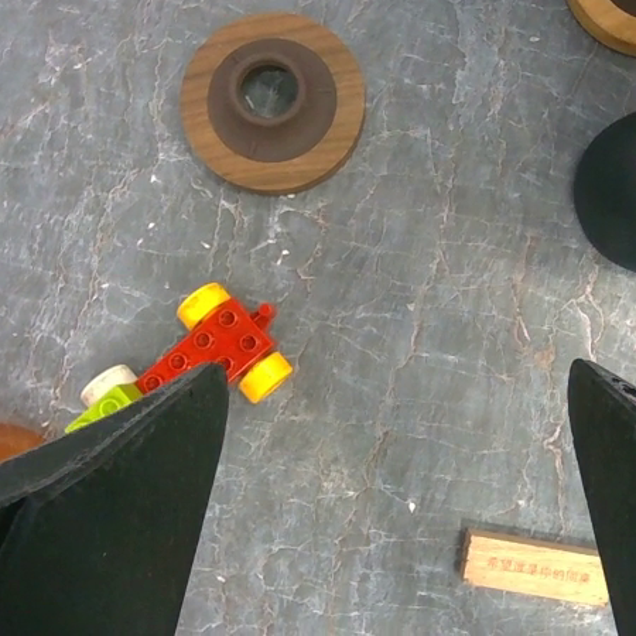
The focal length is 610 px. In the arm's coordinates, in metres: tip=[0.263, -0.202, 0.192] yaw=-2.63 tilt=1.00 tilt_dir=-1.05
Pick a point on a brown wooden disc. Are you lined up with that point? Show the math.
Brown wooden disc: at (274, 154)
Spot straight below the gripper: (403, 373)
Error right in the picture ≈ -0.067 m
Error up in the picture ≈ 0.116 m
Picture right, in the arm's axes = (cos(yaw), sin(yaw)) = (cos(-2.63), sin(-2.63)) = (-0.872, -0.490)
Picture up, in the arm's axes = (-sin(yaw), cos(yaw)) = (0.490, -0.872)
Move = error right * picture right + error up * picture up = -0.067 * (-0.872, -0.490) + 0.116 * (0.490, -0.872) = (0.115, -0.068) m
Goal = tip + move = (0.263, -0.202) + (0.115, -0.068) = (0.378, -0.270) m
Distance to move = sqrt(0.115^2 + (-0.068)^2) = 0.134 m
Lined up (within 0.02 m)? 0.134 >= 0.02, so no
